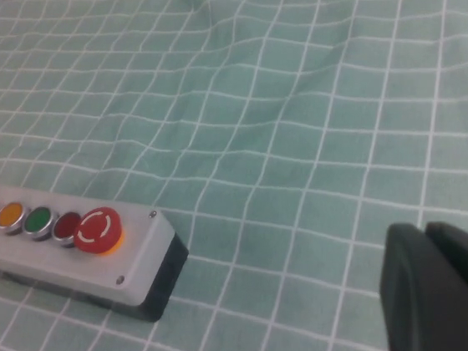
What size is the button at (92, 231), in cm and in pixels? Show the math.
Physical span ~ 3.8 cm
Opposite edges: (75, 231), (122, 231)
Span in pixels = 122 - 75 = 47 px
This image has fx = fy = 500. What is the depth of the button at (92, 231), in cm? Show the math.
Depth = focal length * physical span / span in pixels = 500 * 3.8 / 47 = 40.4 cm
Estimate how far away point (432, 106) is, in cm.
47.1
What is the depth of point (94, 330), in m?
0.435
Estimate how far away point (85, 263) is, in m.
0.396
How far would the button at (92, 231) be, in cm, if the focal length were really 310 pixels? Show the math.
Depth = focal length * physical span / span in pixels = 310 * 3.8 / 47 = 25.1 cm
